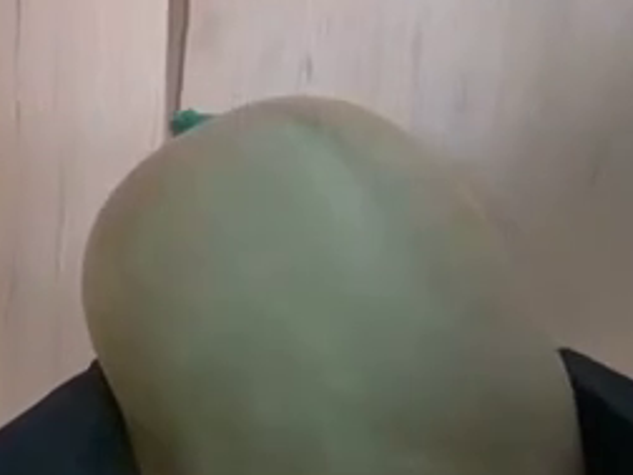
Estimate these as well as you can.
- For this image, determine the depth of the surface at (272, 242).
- around 8.1 cm
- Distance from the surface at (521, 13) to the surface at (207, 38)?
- around 4.9 cm
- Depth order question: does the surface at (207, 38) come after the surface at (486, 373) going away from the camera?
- yes
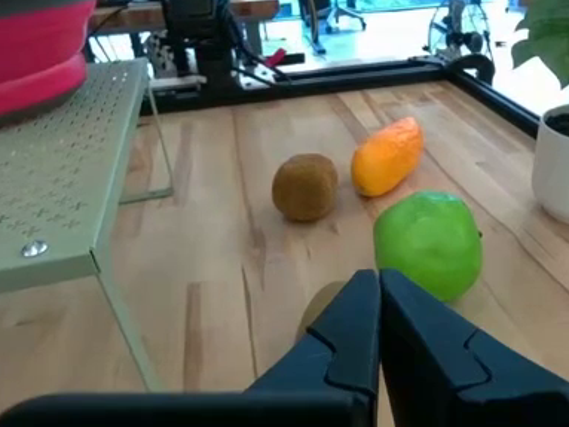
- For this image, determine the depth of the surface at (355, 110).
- around 68.3 cm
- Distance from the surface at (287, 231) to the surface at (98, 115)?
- around 18.3 cm
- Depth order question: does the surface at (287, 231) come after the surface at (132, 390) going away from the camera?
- yes
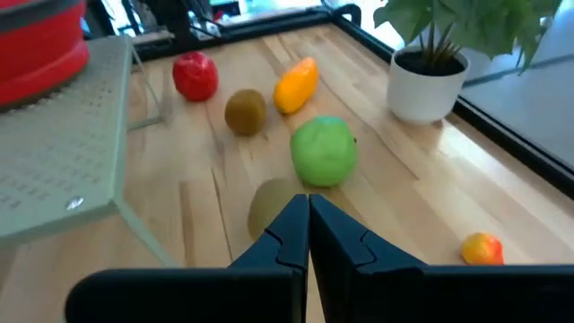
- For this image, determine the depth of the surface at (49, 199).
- around 18.2 cm
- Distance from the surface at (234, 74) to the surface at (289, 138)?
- around 23.0 cm
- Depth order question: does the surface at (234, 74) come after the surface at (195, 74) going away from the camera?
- yes
